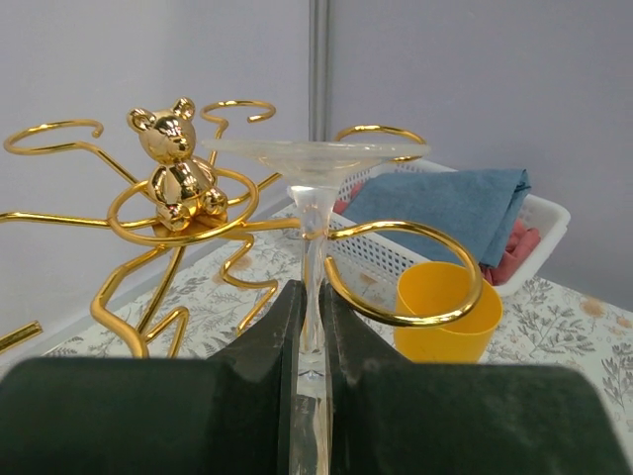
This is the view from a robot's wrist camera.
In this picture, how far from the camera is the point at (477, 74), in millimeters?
581 mm

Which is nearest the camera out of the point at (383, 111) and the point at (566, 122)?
the point at (566, 122)

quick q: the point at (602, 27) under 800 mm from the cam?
yes

